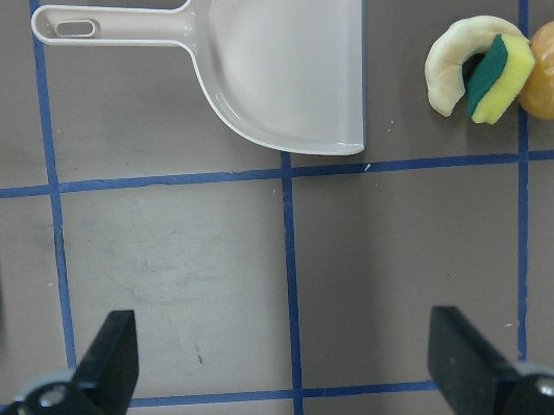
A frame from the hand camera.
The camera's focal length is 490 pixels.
**Does moving the yellow-and-green sponge leftward, as the camera sees it, eat into the gap between it and the dustpan handle?**
yes

**Is it wrong to say the yellow-and-green sponge isn't to the right of the dustpan handle?**
yes

